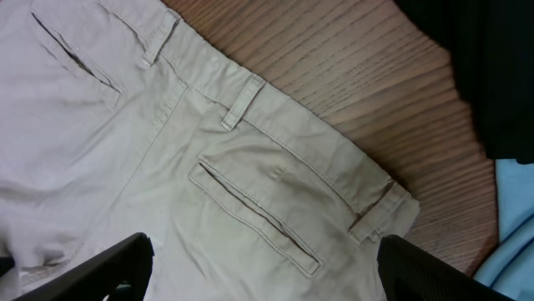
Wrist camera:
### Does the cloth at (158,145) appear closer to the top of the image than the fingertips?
Yes.

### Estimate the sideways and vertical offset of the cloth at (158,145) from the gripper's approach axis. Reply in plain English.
Move 4.3 inches left and 1.6 inches down.

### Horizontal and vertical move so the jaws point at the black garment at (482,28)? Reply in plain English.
Correction is 5.3 inches right and 2.8 inches up.

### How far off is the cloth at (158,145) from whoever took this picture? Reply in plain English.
Looks like 11.0 inches.

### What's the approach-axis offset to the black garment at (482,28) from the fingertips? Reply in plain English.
4.4 inches from the fingertips.

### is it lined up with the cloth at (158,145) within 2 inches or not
No.

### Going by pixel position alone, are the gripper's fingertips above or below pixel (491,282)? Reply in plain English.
The gripper's fingertips appear above pixel (491,282) in the picture.

